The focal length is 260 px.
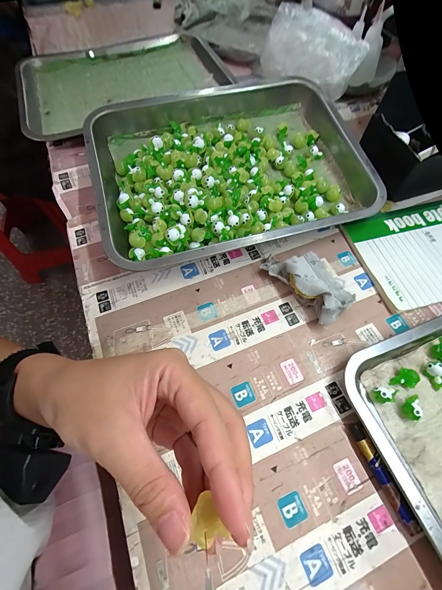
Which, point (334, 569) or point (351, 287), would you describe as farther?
point (351, 287)

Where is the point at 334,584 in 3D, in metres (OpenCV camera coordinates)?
(0.085, 0.216, 0.194)

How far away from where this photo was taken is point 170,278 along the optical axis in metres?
0.315

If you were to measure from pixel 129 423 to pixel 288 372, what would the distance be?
0.177m

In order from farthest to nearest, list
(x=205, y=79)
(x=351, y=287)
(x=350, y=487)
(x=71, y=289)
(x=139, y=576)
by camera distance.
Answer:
(x=71, y=289) → (x=205, y=79) → (x=351, y=287) → (x=350, y=487) → (x=139, y=576)

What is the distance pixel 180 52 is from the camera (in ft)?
1.979

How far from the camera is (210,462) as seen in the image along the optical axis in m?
0.110

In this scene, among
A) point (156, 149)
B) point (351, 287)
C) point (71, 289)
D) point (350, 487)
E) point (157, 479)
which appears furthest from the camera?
point (71, 289)

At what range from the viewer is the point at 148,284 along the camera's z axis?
31.1 cm

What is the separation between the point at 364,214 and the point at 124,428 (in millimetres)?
336

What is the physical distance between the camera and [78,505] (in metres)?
0.238

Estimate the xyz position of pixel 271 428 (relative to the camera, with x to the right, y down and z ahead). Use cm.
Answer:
(4.7, 12.3, 24.0)

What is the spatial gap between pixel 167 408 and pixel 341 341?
0.674 ft

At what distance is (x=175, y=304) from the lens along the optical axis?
298mm

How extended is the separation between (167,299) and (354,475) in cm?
24.6

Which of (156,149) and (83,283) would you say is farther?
(156,149)

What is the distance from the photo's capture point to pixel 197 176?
35.4 cm

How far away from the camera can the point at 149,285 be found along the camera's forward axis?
31.1 cm

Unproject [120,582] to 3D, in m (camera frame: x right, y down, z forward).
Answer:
(-0.088, 0.251, 0.227)

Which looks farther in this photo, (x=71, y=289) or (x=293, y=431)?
(x=71, y=289)

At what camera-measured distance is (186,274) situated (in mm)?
319

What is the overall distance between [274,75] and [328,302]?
415 mm

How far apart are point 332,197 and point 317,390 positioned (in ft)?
0.866
